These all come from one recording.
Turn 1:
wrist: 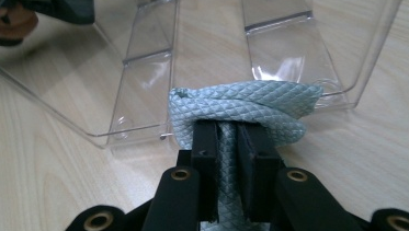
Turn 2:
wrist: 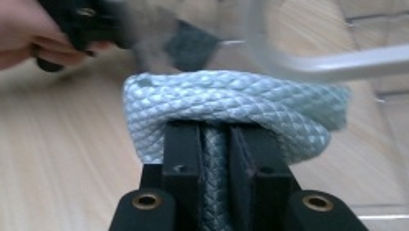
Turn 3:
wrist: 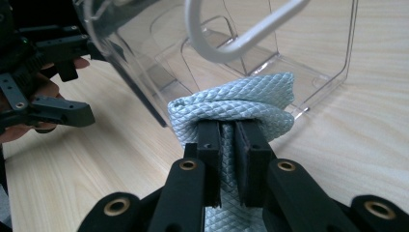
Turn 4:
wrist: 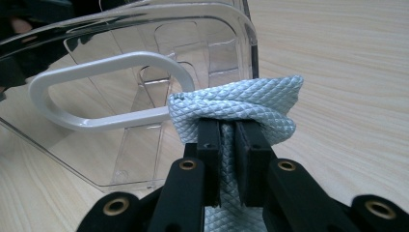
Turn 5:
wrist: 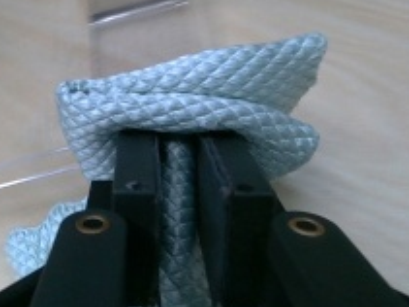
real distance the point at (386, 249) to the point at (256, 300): 2 in.
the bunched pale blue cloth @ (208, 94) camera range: 3 in.
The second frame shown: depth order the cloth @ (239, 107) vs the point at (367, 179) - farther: The point at (367, 179).
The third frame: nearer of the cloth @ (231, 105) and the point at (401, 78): The cloth @ (231, 105).
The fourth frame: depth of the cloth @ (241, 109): 3 in.
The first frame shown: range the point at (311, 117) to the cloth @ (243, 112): 2 in.
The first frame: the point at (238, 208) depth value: 3 in.
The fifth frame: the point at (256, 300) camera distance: 3 in.
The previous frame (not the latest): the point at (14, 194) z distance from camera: 9 in.
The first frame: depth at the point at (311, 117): 5 in.
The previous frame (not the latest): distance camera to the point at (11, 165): 10 in.
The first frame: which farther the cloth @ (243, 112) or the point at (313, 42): The point at (313, 42).
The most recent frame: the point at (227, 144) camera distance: 3 in.
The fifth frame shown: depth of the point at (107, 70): 6 in.
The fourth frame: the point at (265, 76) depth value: 10 in.
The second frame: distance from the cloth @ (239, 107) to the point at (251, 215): 1 in.
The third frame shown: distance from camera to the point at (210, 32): 13 in.
